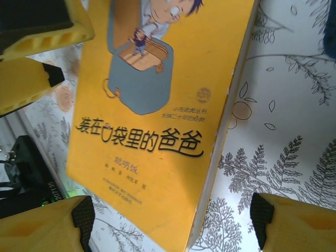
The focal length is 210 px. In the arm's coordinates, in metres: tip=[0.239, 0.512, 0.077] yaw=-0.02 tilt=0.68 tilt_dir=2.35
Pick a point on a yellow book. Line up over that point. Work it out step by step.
Yellow book: at (157, 121)
Spot straight below the gripper: (201, 184)
Error right in the image ≈ -0.033 m
Error up in the image ≈ 0.040 m
Image right, in the arm's axes = (cos(yaw), sin(yaw)) = (cos(-0.02), sin(-0.02)) = (1.000, -0.020)
Image up, in the arm's axes = (-sin(yaw), cos(yaw)) = (0.020, 1.000)
Move = error right * image right + error up * image up = -0.033 * (1.000, -0.020) + 0.040 * (0.020, 1.000) = (-0.032, 0.041) m
New position = tip + move = (0.239, 0.512) + (-0.032, 0.041) = (0.207, 0.553) m
Distance to move = sqrt((-0.032)^2 + 0.041^2) = 0.052 m
Lined up before the move (within 0.02 m)? 0.052 >= 0.02, so no
